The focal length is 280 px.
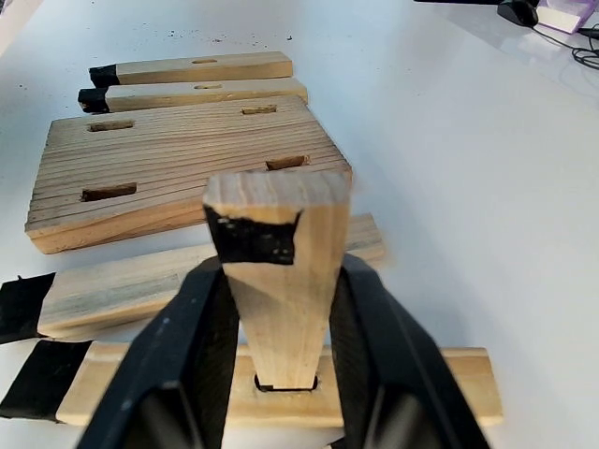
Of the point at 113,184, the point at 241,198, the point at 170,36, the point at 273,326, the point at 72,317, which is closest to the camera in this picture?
the point at 241,198

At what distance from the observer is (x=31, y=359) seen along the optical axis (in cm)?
12.9

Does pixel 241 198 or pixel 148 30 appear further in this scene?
pixel 148 30

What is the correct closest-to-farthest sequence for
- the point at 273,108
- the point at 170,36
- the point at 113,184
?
the point at 113,184
the point at 273,108
the point at 170,36

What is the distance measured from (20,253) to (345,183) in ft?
0.67

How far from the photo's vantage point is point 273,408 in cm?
11.1

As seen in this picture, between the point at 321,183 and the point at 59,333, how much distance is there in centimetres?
15.2

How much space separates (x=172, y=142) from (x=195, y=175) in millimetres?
43

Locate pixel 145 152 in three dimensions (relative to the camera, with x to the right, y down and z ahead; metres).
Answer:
(-0.105, -0.063, 0.204)

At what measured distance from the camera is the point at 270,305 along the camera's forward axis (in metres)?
0.08

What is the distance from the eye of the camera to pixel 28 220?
16.2 centimetres

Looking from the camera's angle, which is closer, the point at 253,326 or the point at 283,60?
the point at 253,326

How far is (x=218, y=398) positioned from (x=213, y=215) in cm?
4.3

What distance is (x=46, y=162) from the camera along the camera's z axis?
194mm

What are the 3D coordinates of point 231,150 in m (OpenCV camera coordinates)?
(-0.045, -0.068, 0.213)

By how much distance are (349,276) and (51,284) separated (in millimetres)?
160

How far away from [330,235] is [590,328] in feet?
0.66

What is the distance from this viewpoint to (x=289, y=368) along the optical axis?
10.1 cm

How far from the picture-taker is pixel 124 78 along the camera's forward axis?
0.29 m

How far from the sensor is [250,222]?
63 mm

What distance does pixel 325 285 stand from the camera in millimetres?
74

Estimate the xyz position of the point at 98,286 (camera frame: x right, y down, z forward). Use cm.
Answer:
(-9.9, 2.4, 14.6)

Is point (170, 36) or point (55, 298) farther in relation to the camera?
point (170, 36)
